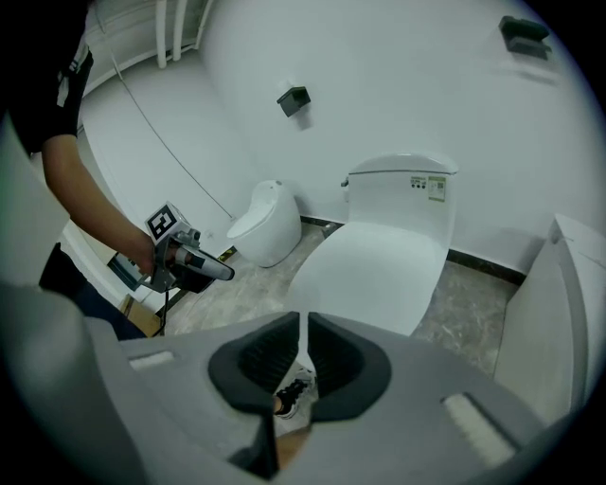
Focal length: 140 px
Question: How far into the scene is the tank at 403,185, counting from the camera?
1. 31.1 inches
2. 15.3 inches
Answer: 2

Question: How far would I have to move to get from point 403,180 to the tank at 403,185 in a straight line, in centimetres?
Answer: 1.5 centimetres

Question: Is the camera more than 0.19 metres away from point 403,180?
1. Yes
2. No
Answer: 1

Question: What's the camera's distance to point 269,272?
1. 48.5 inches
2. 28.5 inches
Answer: 1

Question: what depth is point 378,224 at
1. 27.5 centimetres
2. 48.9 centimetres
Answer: 2

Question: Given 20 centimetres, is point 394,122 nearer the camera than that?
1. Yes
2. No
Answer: 2

